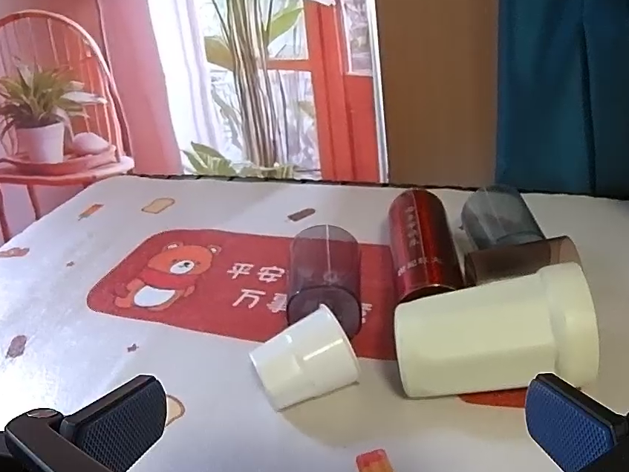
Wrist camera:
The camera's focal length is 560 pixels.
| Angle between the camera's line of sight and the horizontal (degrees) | 29 |
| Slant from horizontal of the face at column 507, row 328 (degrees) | 44 |
